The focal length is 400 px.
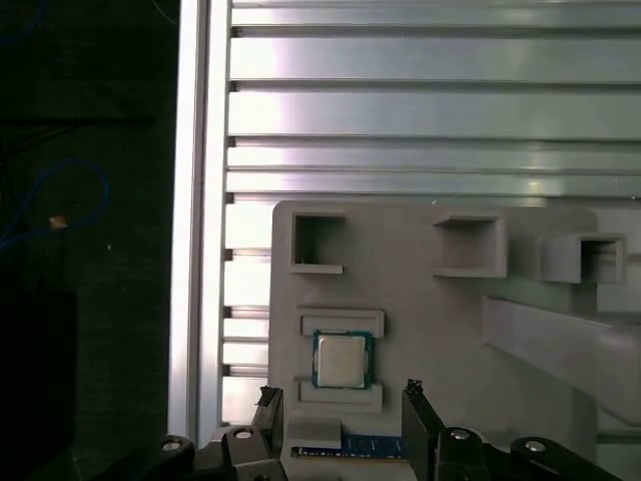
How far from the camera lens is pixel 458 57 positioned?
0.28m

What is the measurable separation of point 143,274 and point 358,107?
1038 millimetres

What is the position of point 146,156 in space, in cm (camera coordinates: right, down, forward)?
(-51.2, -26.0, 115.8)

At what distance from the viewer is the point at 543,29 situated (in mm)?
276

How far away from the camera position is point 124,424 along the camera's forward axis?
1129 mm

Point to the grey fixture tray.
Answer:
[451,330]

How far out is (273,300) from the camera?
268 mm

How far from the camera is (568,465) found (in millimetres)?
93

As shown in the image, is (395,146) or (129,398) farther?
(129,398)

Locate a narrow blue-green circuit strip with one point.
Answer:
(341, 447)

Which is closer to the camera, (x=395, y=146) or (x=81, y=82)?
(x=395, y=146)

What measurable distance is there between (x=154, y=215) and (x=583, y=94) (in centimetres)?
110.3

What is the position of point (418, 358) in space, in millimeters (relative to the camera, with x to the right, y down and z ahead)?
(65, 75, 264)

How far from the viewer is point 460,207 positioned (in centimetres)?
27.4

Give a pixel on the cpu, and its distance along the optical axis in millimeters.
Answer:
[343, 361], 251 millimeters

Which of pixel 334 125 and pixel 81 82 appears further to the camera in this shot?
pixel 81 82

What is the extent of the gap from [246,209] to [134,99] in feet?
3.59

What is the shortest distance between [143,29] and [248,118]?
1.15 m

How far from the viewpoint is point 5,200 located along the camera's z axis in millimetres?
1138

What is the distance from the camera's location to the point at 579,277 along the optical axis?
0.22 metres
